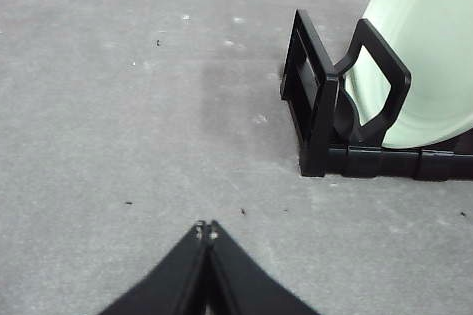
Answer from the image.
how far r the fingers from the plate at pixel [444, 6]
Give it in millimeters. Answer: about 308 mm
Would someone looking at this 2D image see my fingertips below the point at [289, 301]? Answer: no
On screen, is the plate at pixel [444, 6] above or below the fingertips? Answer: above
